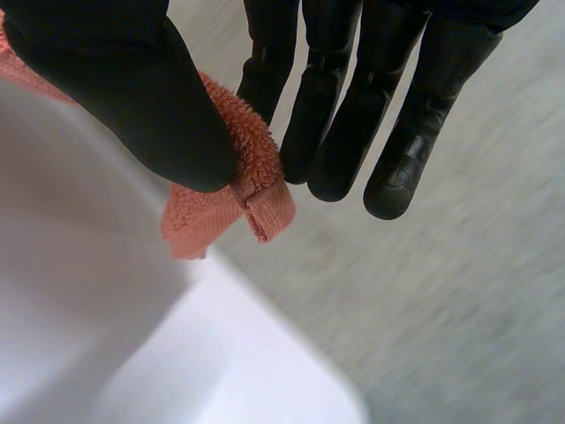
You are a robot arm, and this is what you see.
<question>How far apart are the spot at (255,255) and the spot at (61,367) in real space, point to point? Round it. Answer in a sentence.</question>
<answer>The 3D distance between the spot at (255,255) and the spot at (61,367) comes to 14 inches.</answer>
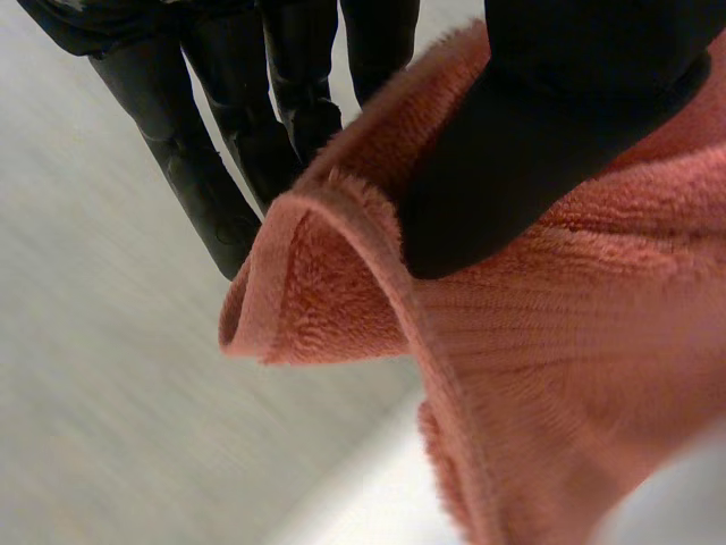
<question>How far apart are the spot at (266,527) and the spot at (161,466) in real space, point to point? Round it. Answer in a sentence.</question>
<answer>The 3D distance between the spot at (266,527) and the spot at (161,466) comes to 5 inches.</answer>
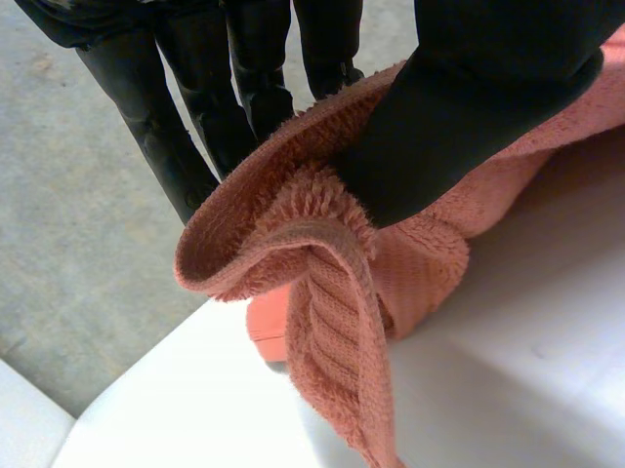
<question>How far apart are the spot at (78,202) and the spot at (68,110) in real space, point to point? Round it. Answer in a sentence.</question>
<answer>The 3D distance between the spot at (78,202) and the spot at (68,110) comes to 5 inches.</answer>
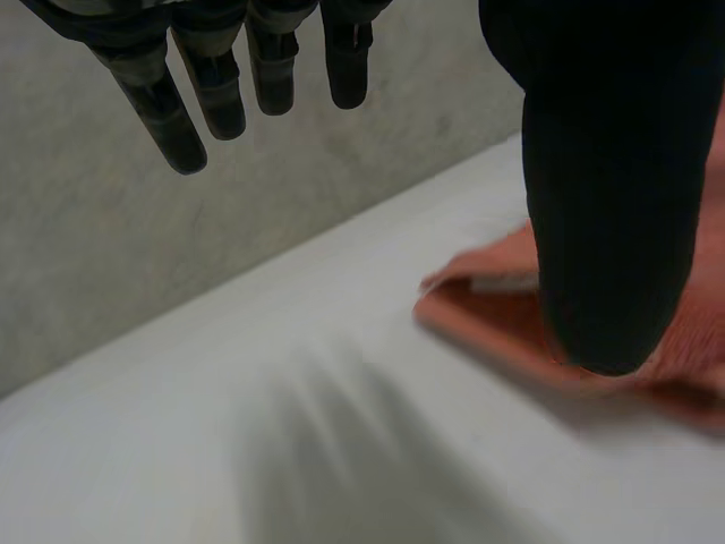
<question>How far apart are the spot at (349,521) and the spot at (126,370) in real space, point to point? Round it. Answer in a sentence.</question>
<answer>The 3D distance between the spot at (349,521) and the spot at (126,370) comes to 15 inches.</answer>
